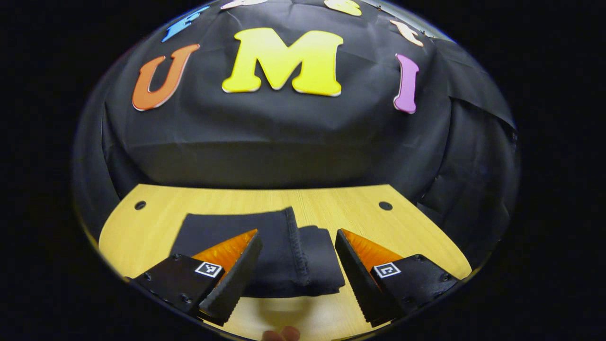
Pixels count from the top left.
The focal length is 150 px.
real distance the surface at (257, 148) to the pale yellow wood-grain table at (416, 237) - 59.6 cm
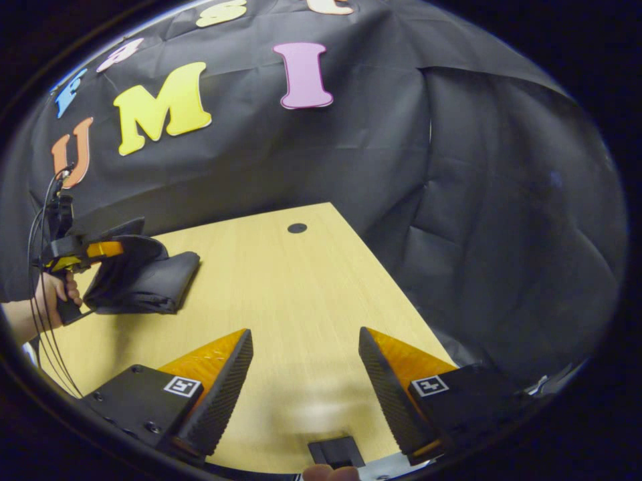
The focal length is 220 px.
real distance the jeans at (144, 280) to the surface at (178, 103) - 58.1 cm
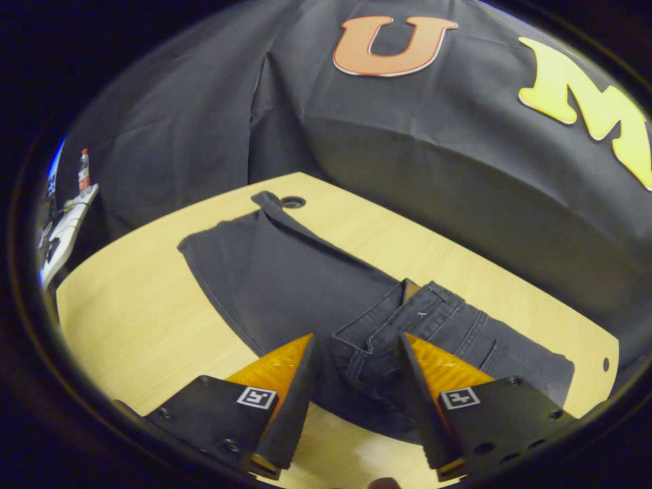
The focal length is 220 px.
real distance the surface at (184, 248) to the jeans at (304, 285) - 20.4 cm
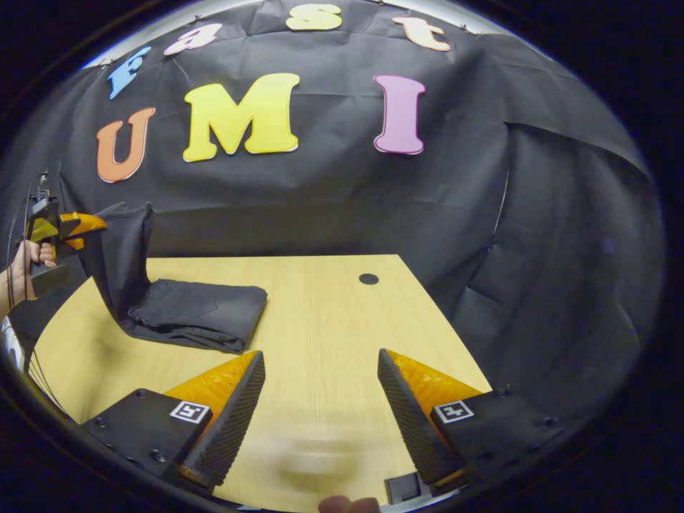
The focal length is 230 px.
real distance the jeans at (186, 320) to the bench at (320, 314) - 28.2 cm
